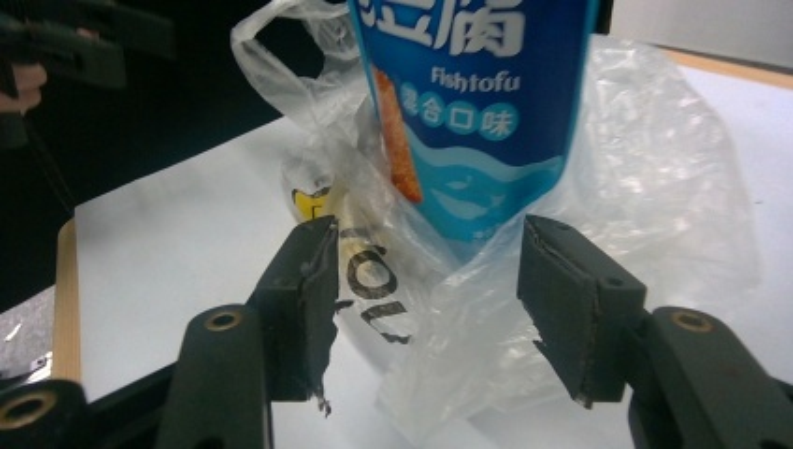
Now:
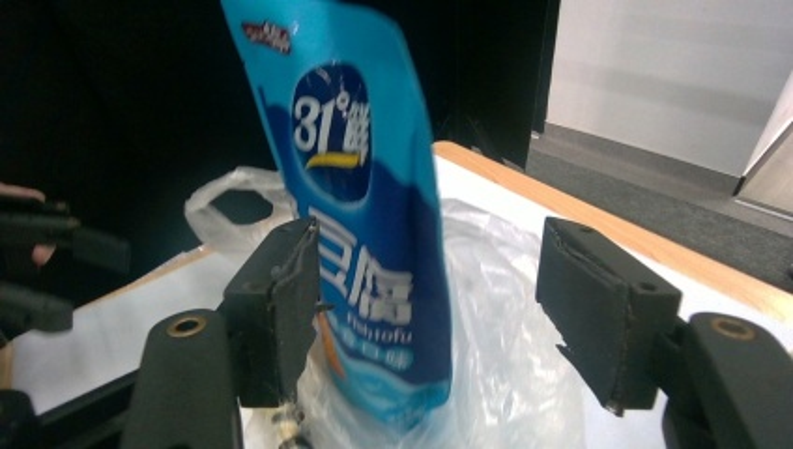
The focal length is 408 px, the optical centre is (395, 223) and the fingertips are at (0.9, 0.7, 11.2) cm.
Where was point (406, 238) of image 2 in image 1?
out of view
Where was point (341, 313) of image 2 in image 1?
[422, 74]
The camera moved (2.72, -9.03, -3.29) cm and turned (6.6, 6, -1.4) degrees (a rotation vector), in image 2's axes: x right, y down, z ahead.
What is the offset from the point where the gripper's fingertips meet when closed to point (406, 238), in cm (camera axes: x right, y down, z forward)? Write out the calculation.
Same point in image 1: out of view, so can't triangulate
Depth by eye ≈ 17.8 cm
Right of the camera = (x − centre x) × depth / focal length = (406 − 395) × 17.8 / 408 = 0.5 cm
Down from the camera = (y − centre y) × depth / focal length = (238 − 223) × 17.8 / 408 = 0.7 cm
Offset = (right, down, depth) − fingertips = (0.5, 0.7, 17.8) − (0.9, 0.7, 11.2) = (-0.4, 0.0, 6.6) cm
Would closing now pinch that exact spot? no
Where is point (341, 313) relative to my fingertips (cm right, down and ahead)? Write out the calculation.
Same point in image 1: (422, 74)
Lens distortion: small
Without the rotation = (422, 74) rotated by (-6.6, -6, 1.4) degrees = (382, 126)
Shift in y = 126 − 313 = -187 px
Pixels from centre = 126 − 223 = -97 px
Depth = (focal length × move down − pixels from centre × move ahead) / shift = (408 × (-9.03) − (-97) × (-3.29)) / (-187) = (-3684.24 − 319.13) / (-187) = -4003.37 / (-187) = 21.4 cm
Right of the camera = (x − centre x) × depth / focal length = (341 − 395) × 21.4 / 408 = -2.8 cm
Down from the camera = (y − centre y) × depth / focal length = (313 − 223) × 21.4 / 408 = 4.7 cm
Offset = (right, down, depth) − fingertips = (-2.8, 4.7, 21.4) − (0.9, 0.7, 11.2) = (-3.7, 4.0, 10.2) cm
Would closing now pinch that exact spot? no
